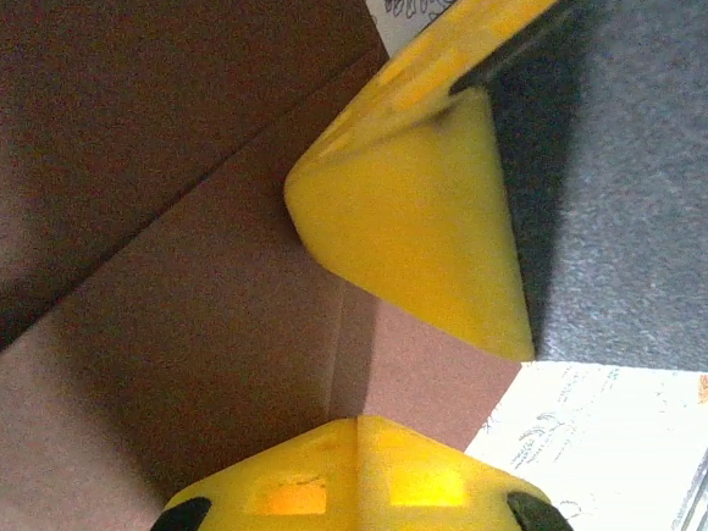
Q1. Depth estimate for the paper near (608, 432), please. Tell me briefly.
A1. The paper near (608, 432) sits about 17.8 cm away.

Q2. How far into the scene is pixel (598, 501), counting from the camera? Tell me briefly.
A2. Pixel (598, 501) sits about 18.2 cm away.

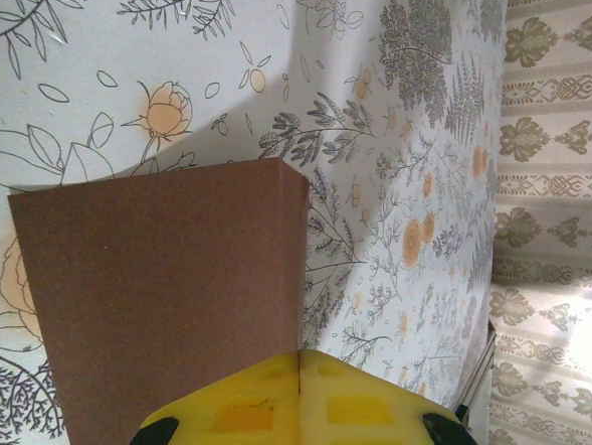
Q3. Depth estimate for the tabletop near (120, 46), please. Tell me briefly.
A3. The tabletop near (120, 46) sits about 11.4 cm away.

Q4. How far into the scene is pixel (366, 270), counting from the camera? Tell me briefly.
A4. Pixel (366, 270) sits about 25.7 cm away.

